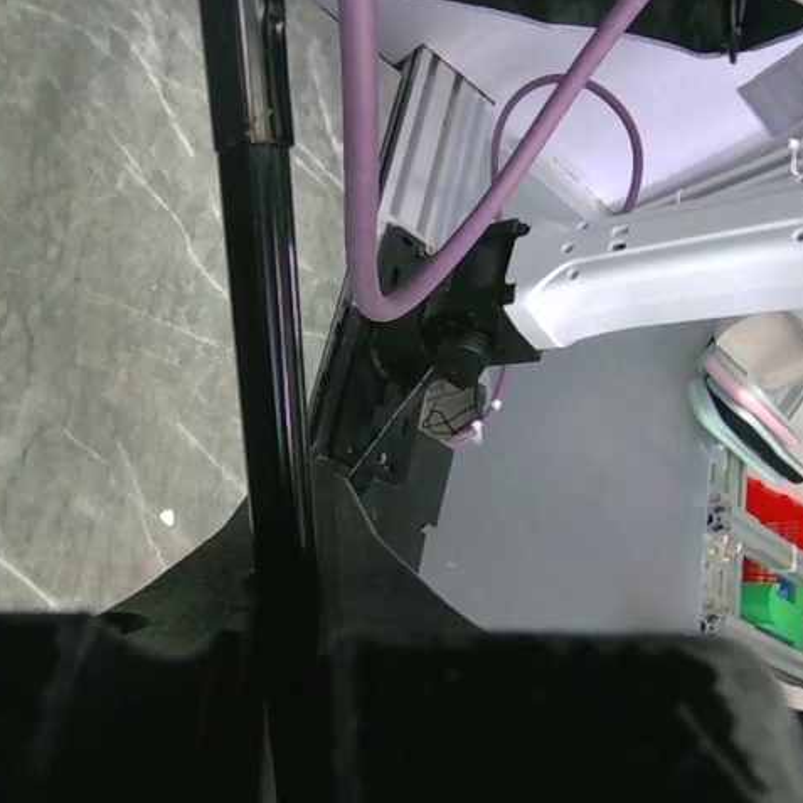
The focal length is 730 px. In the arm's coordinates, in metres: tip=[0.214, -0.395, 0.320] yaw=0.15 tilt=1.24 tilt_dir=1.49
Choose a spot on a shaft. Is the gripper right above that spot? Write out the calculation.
Shaft: at (260, 298)
Going straight down, the gripper lands at: (14, 560)
Offset right in the image ≈ -0.042 m, after correcting for the viewing angle (in raw pixels, the point is right of the landing spot)
Offset up in the image ≈ 0.010 m
Image right, in the arm's axes = (cos(yaw), sin(yaw)) = (cos(0.15), sin(0.15)) = (0.989, 0.149)
Image up, in the arm's axes = (-sin(yaw), cos(yaw)) = (-0.149, 0.989)
Move = offset right × image right + offset up × image up = -0.042 × (0.989, 0.149) + 0.010 × (-0.149, 0.989) = (-0.043, 0.004) m
Goal = tip + move = (0.214, -0.395) + (-0.043, 0.004) = (0.171, -0.391) m
Length of the move = √((-0.043)² + 0.004²) = 0.043 m
Lined up (within 0.02 m)? 0.043 ≥ 0.02, so no
